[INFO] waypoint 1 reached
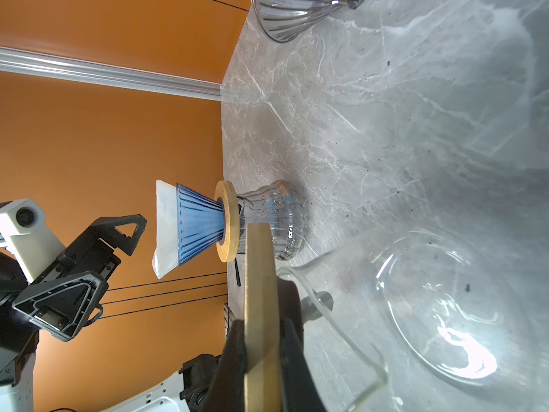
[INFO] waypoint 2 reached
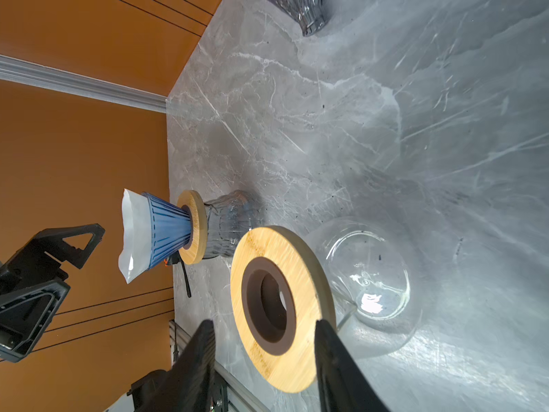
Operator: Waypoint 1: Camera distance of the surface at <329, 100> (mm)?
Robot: 259
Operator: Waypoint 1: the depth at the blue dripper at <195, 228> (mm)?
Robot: 255
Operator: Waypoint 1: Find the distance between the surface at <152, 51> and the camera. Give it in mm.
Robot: 646
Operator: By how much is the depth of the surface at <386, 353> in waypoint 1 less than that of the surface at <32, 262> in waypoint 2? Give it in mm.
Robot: 78
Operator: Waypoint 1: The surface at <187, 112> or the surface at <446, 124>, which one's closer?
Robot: surface at <446, 124>
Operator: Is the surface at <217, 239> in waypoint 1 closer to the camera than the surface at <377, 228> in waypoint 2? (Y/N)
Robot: N
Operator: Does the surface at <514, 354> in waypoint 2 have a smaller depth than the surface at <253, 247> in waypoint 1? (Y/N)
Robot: N
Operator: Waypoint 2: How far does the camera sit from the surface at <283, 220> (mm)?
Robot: 330
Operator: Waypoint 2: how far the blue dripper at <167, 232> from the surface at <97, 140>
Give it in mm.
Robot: 638
